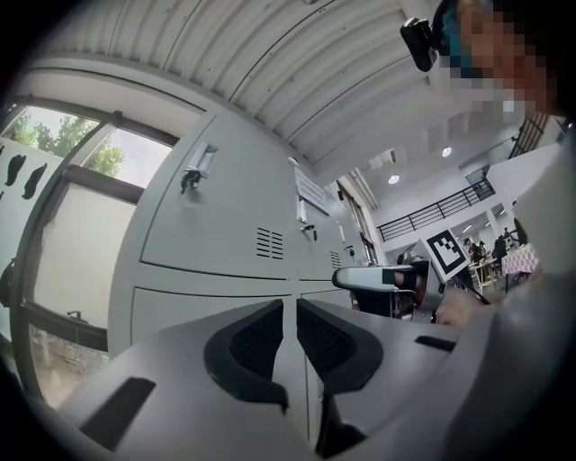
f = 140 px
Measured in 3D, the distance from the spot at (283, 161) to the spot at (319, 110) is 119.3 cm.
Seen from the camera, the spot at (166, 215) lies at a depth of 15.8 cm.
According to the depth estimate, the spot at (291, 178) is 45.0 cm from the camera.
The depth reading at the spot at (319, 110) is 107.9 cm.
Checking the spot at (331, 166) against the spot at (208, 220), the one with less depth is the spot at (208, 220).
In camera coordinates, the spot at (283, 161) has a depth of 46.2 cm.
